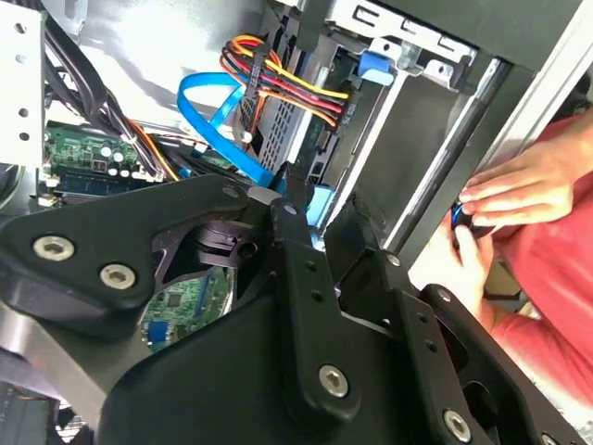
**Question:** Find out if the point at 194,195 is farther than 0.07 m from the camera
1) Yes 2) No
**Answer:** 1) Yes

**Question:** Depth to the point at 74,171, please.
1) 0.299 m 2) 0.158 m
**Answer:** 1) 0.299 m

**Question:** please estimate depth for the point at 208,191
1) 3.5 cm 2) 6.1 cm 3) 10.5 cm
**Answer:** 3) 10.5 cm

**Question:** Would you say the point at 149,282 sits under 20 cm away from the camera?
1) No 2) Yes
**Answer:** 2) Yes

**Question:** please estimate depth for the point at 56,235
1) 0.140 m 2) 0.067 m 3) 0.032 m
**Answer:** 2) 0.067 m

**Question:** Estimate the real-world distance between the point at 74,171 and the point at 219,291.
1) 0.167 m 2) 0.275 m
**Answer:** 1) 0.167 m

